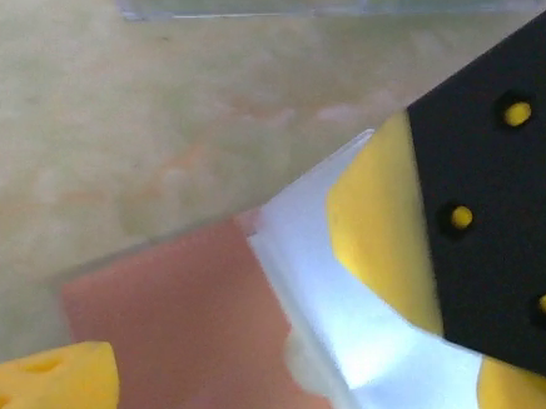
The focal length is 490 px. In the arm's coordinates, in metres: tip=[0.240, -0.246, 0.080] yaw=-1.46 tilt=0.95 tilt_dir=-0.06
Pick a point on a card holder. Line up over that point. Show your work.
Card holder: at (185, 347)
Where the gripper would land: (250, 361)
Offset right in the image ~ -0.020 m
Offset up in the image ~ 0.003 m
Image right, in the arm's axes = (cos(yaw), sin(yaw)) = (cos(-1.46), sin(-1.46)) = (0.111, -0.994)
Image up, in the arm's axes = (-sin(yaw), cos(yaw)) = (0.994, 0.111)
Move = offset right * image right + offset up * image up = -0.020 * (0.111, -0.994) + 0.003 * (0.994, 0.111) = (0.001, 0.020) m
New position = tip + move = (0.240, -0.246) + (0.001, 0.020) = (0.241, -0.226) m
Distance to move = sqrt(0.001**2 + 0.020**2) = 0.02002 m
Lined up to begin with (within 0.02 m)? 0.02002 >= 0.02, so no
